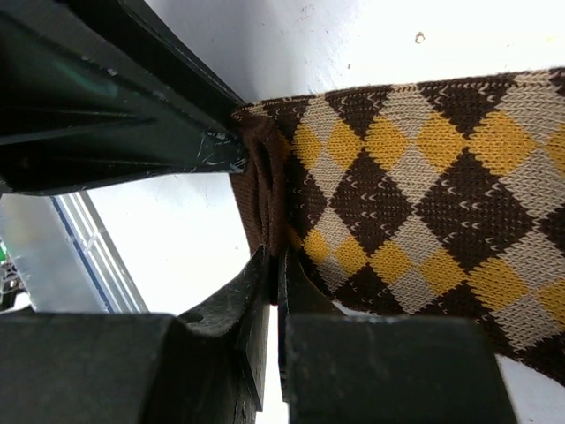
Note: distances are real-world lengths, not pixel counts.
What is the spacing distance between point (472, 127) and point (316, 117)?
46mm

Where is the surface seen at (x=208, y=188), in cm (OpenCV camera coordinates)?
(-4.2, -1.1, 17.9)

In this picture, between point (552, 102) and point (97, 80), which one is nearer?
point (552, 102)

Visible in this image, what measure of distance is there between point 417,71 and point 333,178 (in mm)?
40

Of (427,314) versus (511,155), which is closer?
(511,155)

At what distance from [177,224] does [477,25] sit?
18.0 cm

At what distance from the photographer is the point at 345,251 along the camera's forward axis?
12.0cm

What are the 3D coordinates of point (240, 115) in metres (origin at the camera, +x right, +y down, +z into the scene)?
(-0.018, -0.035, 0.127)

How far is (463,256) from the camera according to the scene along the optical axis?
0.095m

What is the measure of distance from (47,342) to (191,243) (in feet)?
0.590

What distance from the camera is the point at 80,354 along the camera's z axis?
0.032 m

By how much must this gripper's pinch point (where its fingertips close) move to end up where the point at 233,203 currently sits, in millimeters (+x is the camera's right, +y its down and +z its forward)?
(-22, -22, 20)

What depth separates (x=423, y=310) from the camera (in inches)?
4.27

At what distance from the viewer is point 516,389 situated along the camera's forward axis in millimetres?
108

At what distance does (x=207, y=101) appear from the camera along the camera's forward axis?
0.386ft

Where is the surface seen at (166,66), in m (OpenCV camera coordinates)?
(-0.038, -0.044, 0.106)

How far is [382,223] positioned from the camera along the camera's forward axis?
0.356 ft

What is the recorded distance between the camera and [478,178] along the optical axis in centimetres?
8.7

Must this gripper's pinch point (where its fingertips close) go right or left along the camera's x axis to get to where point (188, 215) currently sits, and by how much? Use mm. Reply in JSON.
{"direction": "left", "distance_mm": 53}

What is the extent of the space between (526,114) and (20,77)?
12.5 centimetres

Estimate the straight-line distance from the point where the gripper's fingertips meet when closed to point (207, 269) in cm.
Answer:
7.4

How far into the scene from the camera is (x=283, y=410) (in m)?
0.063

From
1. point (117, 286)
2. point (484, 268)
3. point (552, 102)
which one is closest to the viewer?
point (552, 102)

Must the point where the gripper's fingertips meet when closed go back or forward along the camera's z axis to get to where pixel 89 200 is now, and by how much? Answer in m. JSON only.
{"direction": "forward", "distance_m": 0.146}

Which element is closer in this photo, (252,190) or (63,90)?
(63,90)

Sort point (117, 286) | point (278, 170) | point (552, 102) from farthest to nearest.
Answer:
point (117, 286) → point (278, 170) → point (552, 102)
